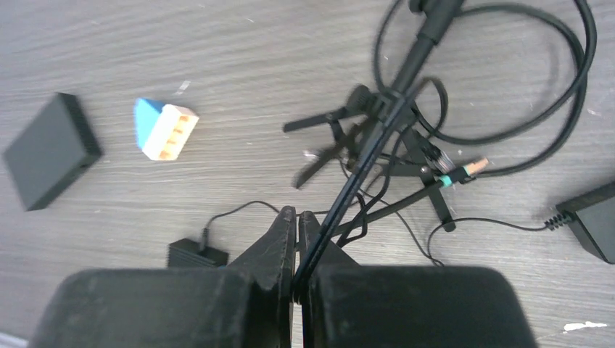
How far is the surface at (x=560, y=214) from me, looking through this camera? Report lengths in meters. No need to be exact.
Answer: 0.24 m.
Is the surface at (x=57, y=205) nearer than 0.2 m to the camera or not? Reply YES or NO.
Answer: NO
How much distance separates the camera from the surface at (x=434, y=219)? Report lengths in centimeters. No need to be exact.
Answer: Around 28 cm.
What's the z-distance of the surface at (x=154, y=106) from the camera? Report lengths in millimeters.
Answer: 353 mm.
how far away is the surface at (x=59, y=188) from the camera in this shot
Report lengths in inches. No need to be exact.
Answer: That's 17 in.
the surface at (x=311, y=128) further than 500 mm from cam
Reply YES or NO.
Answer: NO
